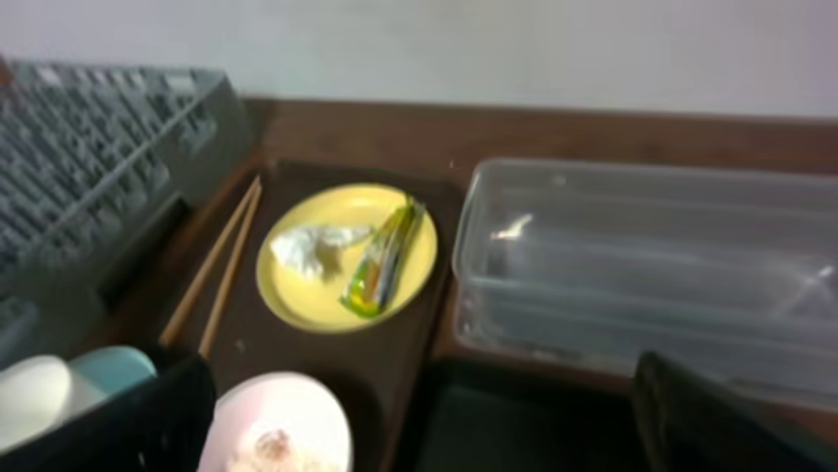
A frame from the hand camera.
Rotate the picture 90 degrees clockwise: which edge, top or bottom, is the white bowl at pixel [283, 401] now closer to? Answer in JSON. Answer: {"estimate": "top"}
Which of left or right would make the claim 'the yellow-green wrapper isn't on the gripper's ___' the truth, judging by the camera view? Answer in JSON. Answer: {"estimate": "right"}
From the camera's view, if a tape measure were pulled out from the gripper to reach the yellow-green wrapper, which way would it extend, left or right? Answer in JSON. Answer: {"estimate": "left"}
